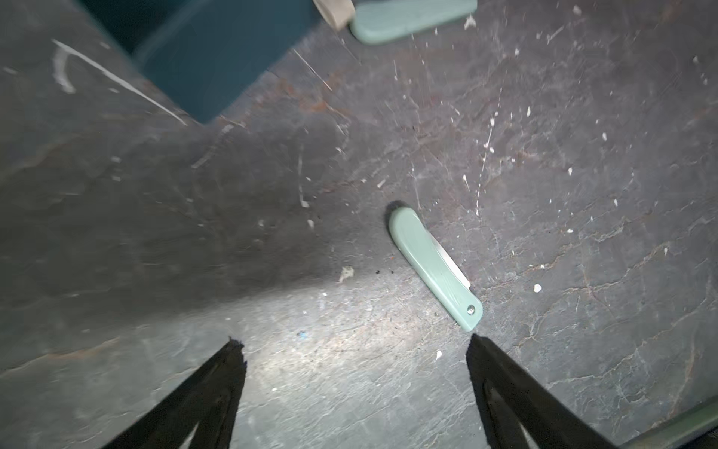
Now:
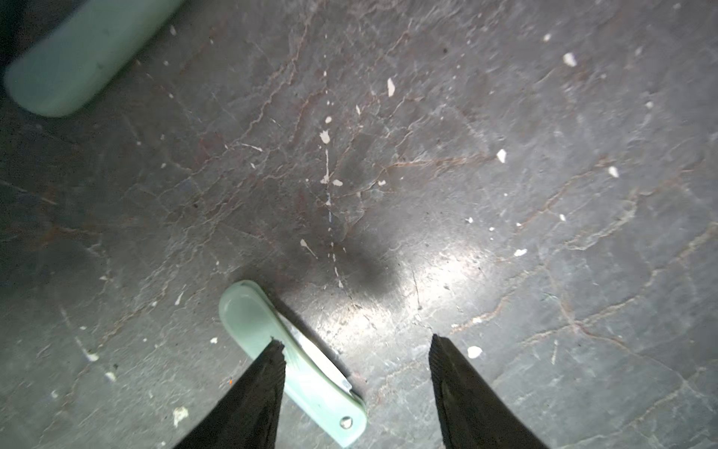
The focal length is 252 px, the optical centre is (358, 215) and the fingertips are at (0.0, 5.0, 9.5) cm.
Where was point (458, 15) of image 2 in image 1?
[563, 92]
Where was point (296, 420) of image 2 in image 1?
[424, 306]
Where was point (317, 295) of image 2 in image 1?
[462, 215]
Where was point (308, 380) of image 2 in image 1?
[446, 273]
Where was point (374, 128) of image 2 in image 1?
[516, 128]
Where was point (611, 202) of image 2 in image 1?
[613, 219]
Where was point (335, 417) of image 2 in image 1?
[464, 304]
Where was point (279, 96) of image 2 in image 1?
[476, 89]
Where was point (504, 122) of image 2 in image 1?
[574, 154]
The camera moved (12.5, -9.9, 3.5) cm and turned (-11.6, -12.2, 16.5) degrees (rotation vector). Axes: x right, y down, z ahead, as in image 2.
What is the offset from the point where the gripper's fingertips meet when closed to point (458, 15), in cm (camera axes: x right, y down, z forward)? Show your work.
Same point in image 1: (563, 92)
Lens distortion: small
Without the rotation = (563, 92) rotated by (11.6, 12.2, -16.5) degrees = (650, -115)
Shift in x = 650 − 458 = 192 px
Pixels from centre = 650 − 358 = 292 px
Depth = (focal length × move right − pixels from centre × move ahead) / shift = (252 × 12.5 − 292 × 3.5) / 192 = (3150 − 1022) / 192 = 2128 / 192 = 11.1 cm
Right of the camera ≈ 4.4 cm
Down from the camera ≈ -8.2 cm
From the fingertips = (right, down, depth) − fingertips = (4.4, -8.2, 11.1) − (0.0, 5.0, 9.5) = (4.4, -13.2, 1.6) cm
Would closing now pinch that exact spot? no
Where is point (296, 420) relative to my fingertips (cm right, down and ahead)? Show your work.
Same point in image 1: (424, 306)
Lens distortion: small
Without the rotation = (424, 306) rotated by (11.6, 12.2, -16.5) degrees = (498, 227)
Shift in x = 498 − 296 = 202 px
Pixels from centre = 498 − 358 = 140 px
Depth = (focal length × move right − pixels from centre × move ahead) / shift = (252 × 12.5 − 140 × 3.5) / 202 = (3150 − 490) / 202 = 2660 / 202 = 13.2 cm
Right of the camera ≈ -3.3 cm
Down from the camera ≈ 10.1 cm
From the fingertips = (right, down, depth) − fingertips = (-3.3, 10.1, 13.2) − (0.0, 5.0, 9.5) = (-3.3, 5.1, 3.7) cm
Would closing now pinch that exact spot? no
